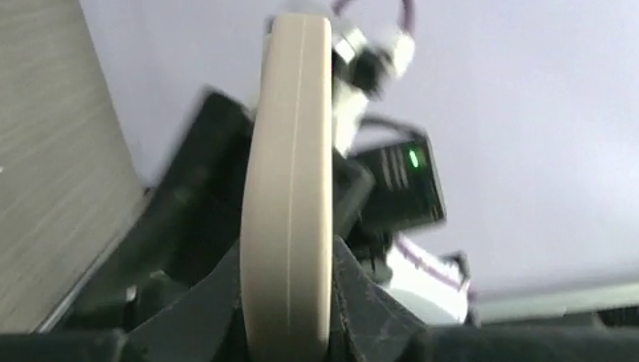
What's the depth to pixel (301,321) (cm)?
Around 8 cm.
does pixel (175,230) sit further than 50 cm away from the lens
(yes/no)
no
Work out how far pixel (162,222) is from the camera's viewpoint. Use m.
Roughly 0.25 m.
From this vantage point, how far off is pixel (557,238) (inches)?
I'd estimate 35 in.
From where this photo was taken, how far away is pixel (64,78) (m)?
It's roughly 0.68 m from the lens.
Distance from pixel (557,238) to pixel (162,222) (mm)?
Roughly 768 mm.
